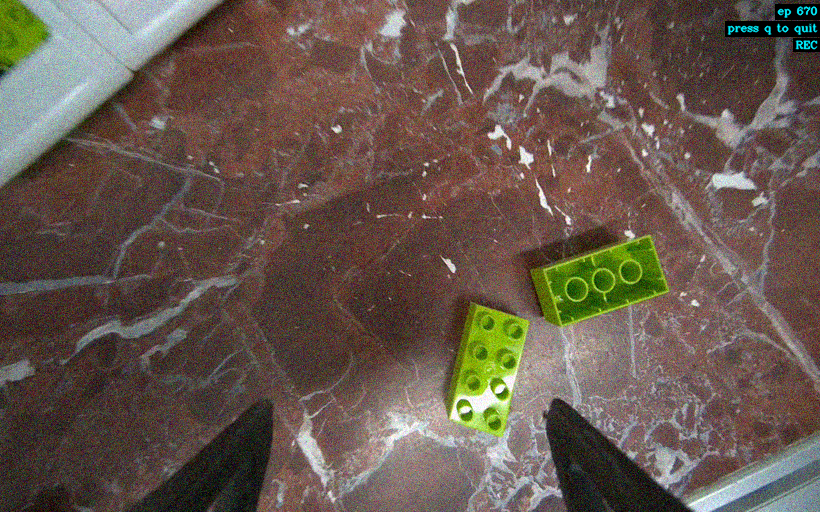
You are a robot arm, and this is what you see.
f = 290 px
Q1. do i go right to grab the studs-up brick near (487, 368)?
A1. yes

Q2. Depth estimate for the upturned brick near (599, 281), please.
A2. 16.9 cm

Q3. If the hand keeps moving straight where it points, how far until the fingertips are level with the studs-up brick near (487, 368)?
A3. 5.7 cm

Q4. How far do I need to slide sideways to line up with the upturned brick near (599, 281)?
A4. 11.4 cm to the right

